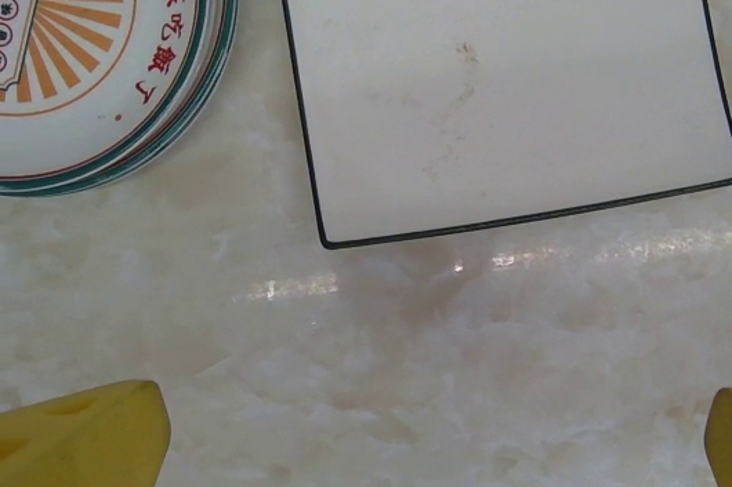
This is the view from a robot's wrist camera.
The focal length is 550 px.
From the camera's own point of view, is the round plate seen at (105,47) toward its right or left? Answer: left
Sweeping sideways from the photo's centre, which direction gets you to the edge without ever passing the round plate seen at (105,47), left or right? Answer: right
